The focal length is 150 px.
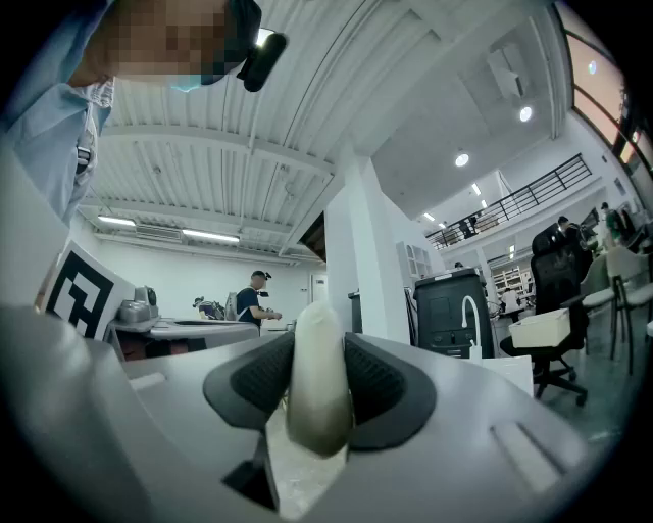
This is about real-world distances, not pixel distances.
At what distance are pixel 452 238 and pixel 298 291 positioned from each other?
6.053 metres

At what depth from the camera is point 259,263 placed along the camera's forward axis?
4.134 meters

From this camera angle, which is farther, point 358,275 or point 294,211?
point 294,211

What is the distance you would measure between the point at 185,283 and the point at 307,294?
331.8 centimetres

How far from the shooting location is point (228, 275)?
363.2 cm

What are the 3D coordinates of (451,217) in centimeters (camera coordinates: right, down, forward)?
(505.8, -163.1, 512.9)

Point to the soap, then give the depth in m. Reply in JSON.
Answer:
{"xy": [318, 380], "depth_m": 0.078}

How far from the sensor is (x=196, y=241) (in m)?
3.466

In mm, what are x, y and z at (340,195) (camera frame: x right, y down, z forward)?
(207, -903, 2160)

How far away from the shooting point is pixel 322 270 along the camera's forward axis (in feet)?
14.967

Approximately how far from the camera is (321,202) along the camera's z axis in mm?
2181

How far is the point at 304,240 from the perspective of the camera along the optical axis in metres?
3.480

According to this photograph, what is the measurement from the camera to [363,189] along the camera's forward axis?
45.88 inches

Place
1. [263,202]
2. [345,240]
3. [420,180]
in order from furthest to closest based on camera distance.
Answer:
[420,180]
[263,202]
[345,240]

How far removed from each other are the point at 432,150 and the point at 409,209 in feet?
9.030

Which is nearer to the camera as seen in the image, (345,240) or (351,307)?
(351,307)

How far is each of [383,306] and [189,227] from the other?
158.50 inches

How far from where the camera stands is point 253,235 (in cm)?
347.4
